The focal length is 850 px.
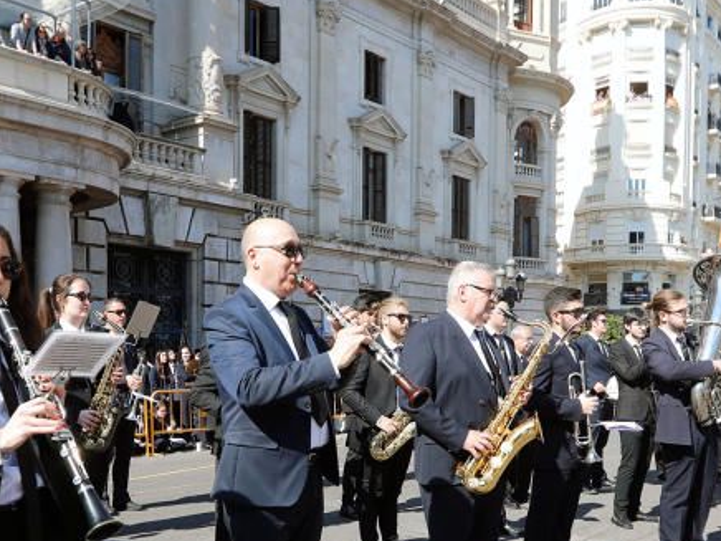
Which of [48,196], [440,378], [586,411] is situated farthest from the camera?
[48,196]

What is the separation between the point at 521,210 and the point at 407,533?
1183 inches

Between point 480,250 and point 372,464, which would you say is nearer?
point 372,464

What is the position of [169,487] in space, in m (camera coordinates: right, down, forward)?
(-2.45, 2.80, 10.65)

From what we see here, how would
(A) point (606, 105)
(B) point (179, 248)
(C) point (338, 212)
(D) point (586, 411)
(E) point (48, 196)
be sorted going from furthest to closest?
(A) point (606, 105)
(C) point (338, 212)
(B) point (179, 248)
(E) point (48, 196)
(D) point (586, 411)

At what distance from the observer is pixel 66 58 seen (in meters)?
15.2

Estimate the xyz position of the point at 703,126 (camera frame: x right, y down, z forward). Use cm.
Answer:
(2209, -936, 6305)

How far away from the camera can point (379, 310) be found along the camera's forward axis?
354 inches

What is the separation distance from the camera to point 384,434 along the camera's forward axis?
731cm

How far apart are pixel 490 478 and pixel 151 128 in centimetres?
1763

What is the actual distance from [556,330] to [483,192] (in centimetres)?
2729

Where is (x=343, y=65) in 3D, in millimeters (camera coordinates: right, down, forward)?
(-658, -6365, 27484)

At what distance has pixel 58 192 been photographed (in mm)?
14363

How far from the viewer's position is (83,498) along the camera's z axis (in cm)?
259

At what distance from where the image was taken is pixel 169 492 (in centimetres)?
1027

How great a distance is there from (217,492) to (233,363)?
2.32 feet

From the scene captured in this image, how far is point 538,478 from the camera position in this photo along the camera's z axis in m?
6.39

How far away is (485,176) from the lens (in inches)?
1362

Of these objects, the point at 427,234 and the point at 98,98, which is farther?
the point at 427,234

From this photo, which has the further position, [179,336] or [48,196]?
[179,336]

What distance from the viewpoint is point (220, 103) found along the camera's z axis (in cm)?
2182

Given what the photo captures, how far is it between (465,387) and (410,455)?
343 centimetres

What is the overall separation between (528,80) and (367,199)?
11.3 m
